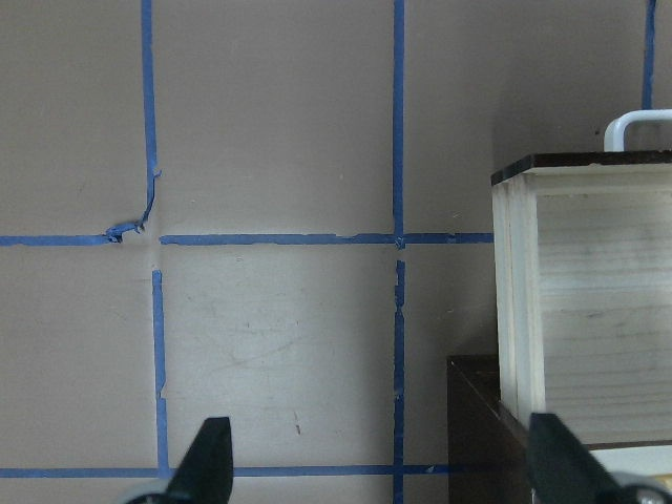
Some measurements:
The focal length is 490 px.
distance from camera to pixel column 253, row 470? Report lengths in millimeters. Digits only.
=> 490
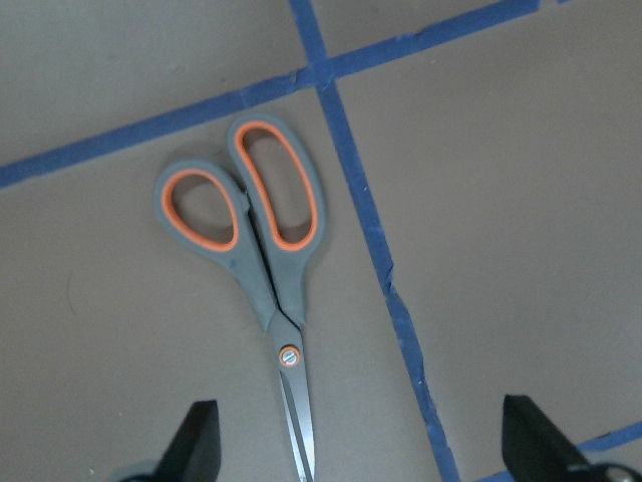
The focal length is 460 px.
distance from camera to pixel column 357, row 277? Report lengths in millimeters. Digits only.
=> 233
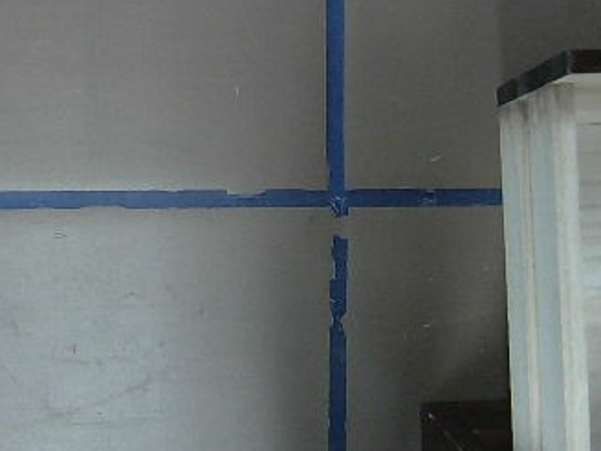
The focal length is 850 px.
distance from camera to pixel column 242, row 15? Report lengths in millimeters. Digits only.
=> 466
